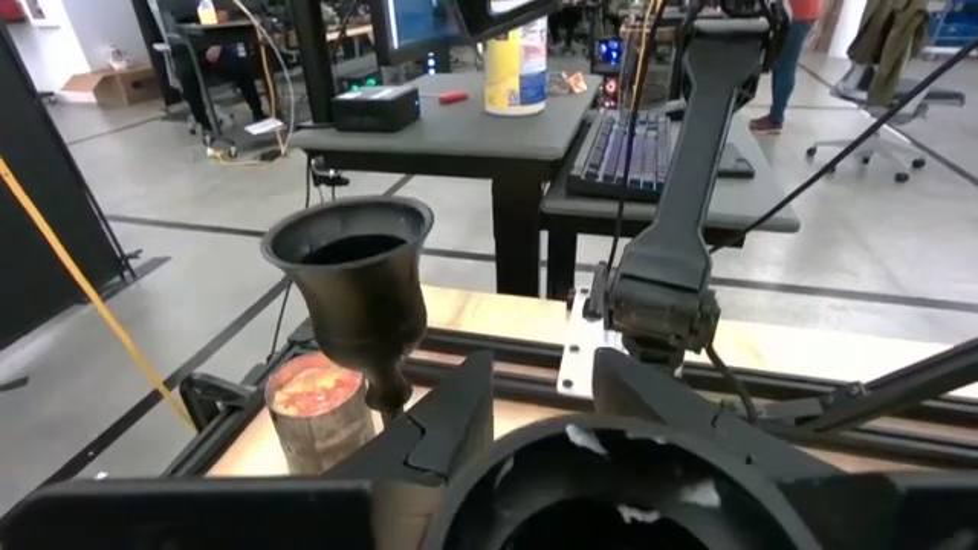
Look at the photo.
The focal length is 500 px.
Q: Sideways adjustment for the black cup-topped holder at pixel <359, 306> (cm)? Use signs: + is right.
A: -3.4
